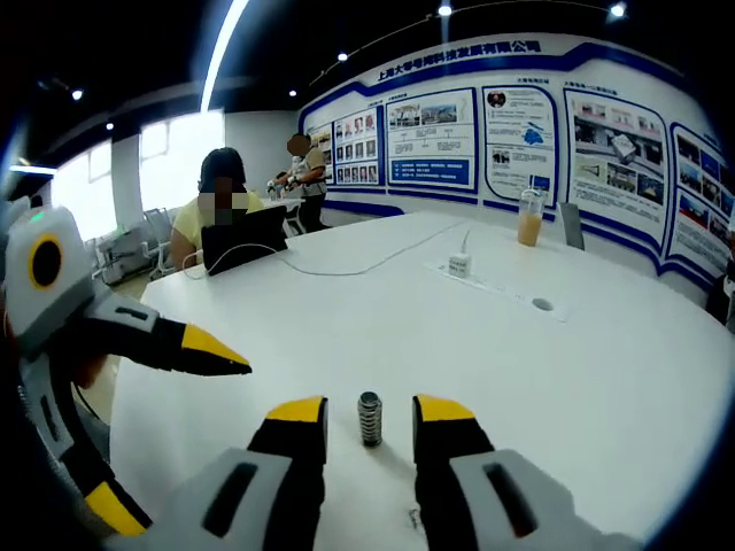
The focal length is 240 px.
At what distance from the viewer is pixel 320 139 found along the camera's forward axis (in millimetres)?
3527

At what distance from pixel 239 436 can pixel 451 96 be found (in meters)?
2.641

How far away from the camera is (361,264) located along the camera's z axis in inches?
19.53

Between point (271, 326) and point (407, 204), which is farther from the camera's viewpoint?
point (407, 204)

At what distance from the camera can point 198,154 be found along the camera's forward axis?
299.9 cm

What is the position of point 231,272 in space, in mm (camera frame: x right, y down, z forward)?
(-324, -26, 491)

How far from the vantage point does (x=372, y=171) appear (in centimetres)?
293.7

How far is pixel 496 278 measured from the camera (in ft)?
1.378

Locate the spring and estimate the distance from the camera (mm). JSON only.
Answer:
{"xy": [368, 423], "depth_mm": 140}

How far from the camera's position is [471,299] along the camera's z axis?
1.167 ft

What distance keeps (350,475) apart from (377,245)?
54.2 centimetres

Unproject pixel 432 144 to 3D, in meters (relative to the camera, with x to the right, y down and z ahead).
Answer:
(0.621, -1.435, 2.131)

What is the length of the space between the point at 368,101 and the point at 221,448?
345.0 cm

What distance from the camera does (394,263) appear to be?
497mm

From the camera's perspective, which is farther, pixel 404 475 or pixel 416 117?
pixel 416 117

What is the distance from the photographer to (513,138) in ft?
4.887

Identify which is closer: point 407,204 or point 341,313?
point 341,313

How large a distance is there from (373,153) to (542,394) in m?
3.163
